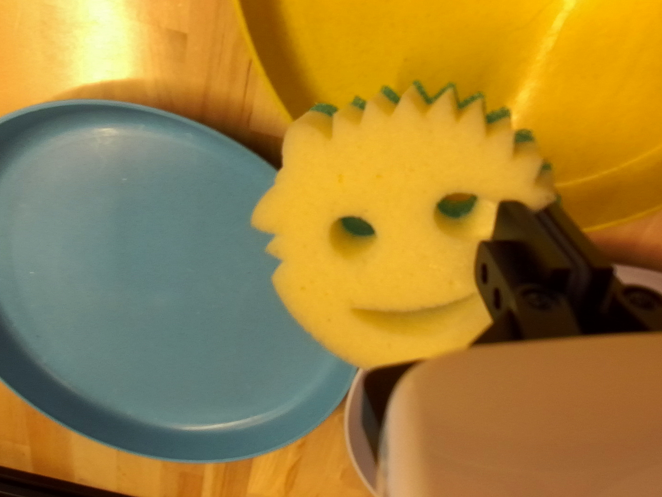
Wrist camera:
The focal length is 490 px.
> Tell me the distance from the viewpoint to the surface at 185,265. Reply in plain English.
Relative to the camera, the surface at 185,265 sits at a depth of 0.289 m.
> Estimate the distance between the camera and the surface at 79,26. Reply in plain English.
The surface at 79,26 sits 0.231 m from the camera.
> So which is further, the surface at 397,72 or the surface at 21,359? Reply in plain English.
When the surface at 397,72 and the surface at 21,359 are compared by camera distance, the farther is the surface at 21,359.
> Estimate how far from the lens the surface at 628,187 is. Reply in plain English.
From the look of it, the surface at 628,187 is 0.233 m from the camera.
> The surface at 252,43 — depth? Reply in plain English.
Relative to the camera, the surface at 252,43 sits at a depth of 0.203 m.
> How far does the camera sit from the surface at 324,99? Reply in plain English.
The camera's distance to the surface at 324,99 comes out to 0.232 m.
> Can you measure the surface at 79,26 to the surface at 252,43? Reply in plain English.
In the real scene, the surface at 79,26 and the surface at 252,43 are separated by 0.094 m, point to point.
